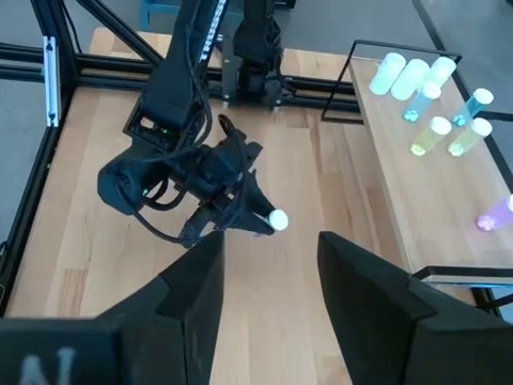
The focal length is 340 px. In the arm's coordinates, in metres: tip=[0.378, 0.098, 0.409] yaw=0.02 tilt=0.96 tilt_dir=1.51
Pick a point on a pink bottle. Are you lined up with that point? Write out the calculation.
Pink bottle: pixel (511, 209)
Spot straight below the gripper: (204, 376)
Error right in the picture ≈ 0.357 m
Error up in the picture ≈ 0.166 m
Picture right, in the arm's axes = (cos(yaw), sin(yaw)) = (cos(0.02), sin(0.02)) = (1.000, 0.020)
Picture up, in the arm's axes = (-sin(yaw), cos(yaw)) = (-0.020, 1.000)
Move = error right * picture right + error up * picture up = 0.357 * (1.000, 0.020) + 0.166 * (-0.020, 1.000) = (0.354, 0.173) m
New position = tip + move = (0.378, 0.098) + (0.354, 0.173) = (0.732, 0.271) m
Length of the move = sqrt(0.354^2 + 0.173^2) = 0.394 m
Lined up (within 0.02 m)? 0.394 >= 0.02, so no
